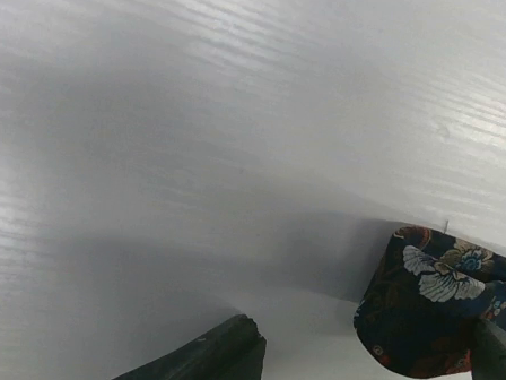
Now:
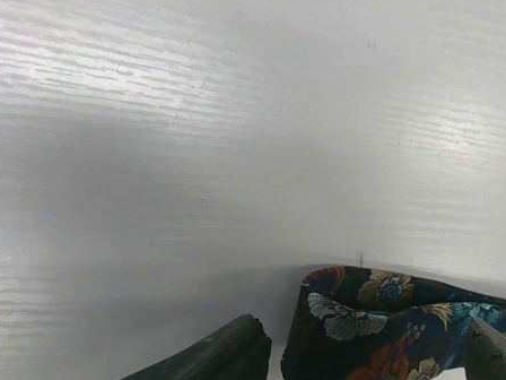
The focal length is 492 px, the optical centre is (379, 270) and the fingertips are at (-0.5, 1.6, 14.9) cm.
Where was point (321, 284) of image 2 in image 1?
[410, 241]
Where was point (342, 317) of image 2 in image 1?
[442, 275]
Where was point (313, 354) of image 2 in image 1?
[398, 313]
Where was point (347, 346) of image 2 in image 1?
[438, 309]
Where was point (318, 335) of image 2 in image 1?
[409, 292]
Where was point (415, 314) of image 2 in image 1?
[500, 289]
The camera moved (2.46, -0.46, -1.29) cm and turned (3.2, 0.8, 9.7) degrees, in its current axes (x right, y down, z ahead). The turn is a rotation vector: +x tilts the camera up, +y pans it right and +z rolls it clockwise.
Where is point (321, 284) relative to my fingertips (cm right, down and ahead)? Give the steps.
Same point in image 1: (410, 241)
Lens distortion: small
Without the rotation = (410, 241) rotated by (-3.2, -0.8, -9.7) degrees = (400, 264)
Parallax in x = 400 - 321 = 79 px
Pixels from centre = 400 - 379 = 21 px
Depth = (focal length × move right - pixels from centre × move ahead) / parallax = (492 × 2.46 - 21 × (-1.29)) / 79 = (1210.32 - (-27.09)) / 79 = 1237.41 / 79 = 15.7 cm
Right of the camera = (x - centre x) × depth / focal length = (321 - 379) × 15.7 / 492 = -1.9 cm
Down from the camera = (y - centre y) × depth / focal length = (284 - 270) × 15.7 / 492 = 0.4 cm
From the fingertips = (right, down, depth) - fingertips = (-1.9, 0.4, 15.7) - (-0.5, 1.6, 14.9) = (-1.4, -1.2, 0.8) cm
If I closed now, would that point be between the fingertips? maybe
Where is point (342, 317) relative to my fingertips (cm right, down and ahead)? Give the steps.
Same point in image 1: (442, 275)
Lens distortion: small
Without the rotation = (442, 275) rotated by (-3.2, -0.8, -9.7) degrees = (437, 292)
Parallax in x = 437 - 342 = 95 px
Pixels from centre = 437 - 379 = 58 px
Depth = (focal length × move right - pixels from centre × move ahead) / parallax = (492 × 2.46 - 58 × (-1.29)) / 95 = (1210.32 - (-74.82)) / 95 = 1285.14 / 95 = 13.5 cm
Right of the camera = (x - centre x) × depth / focal length = (342 - 379) × 13.5 / 492 = -1.0 cm
Down from the camera = (y - centre y) × depth / focal length = (317 - 270) × 13.5 / 492 = 1.3 cm
From the fingertips = (right, down, depth) - fingertips = (-1.0, 1.3, 13.5) - (-0.5, 1.6, 14.9) = (-0.5, -0.3, -1.4) cm
If I closed now, would that point be between the fingertips? maybe
